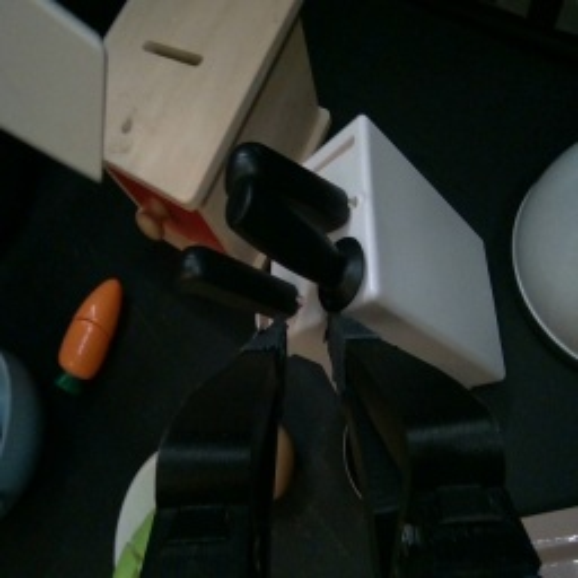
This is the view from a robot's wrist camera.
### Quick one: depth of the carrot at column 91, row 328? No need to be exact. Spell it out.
Thirty-two centimetres

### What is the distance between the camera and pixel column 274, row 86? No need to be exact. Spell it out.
Twenty-seven centimetres

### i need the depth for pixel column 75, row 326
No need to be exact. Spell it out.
Thirty-two centimetres

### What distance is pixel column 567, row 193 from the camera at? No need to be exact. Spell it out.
Twenty-two centimetres

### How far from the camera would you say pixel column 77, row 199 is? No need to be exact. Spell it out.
Forty-four centimetres

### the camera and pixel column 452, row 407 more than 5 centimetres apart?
Yes

